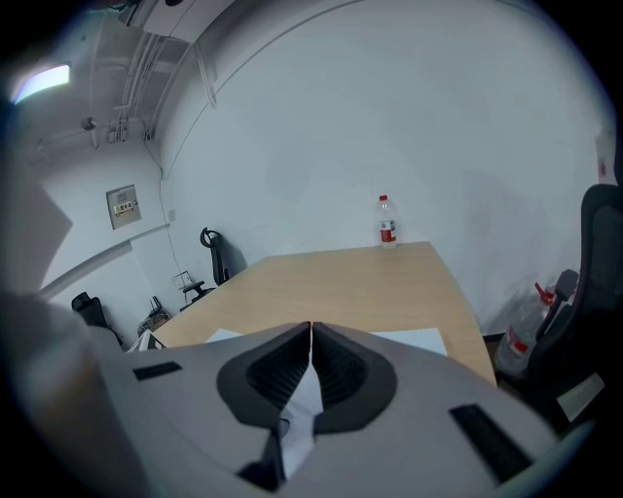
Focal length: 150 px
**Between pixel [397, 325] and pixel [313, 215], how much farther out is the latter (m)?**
About 0.501 meters.

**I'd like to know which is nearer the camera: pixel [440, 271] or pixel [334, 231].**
Pixel [440, 271].

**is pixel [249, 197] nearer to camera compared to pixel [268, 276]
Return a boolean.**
False

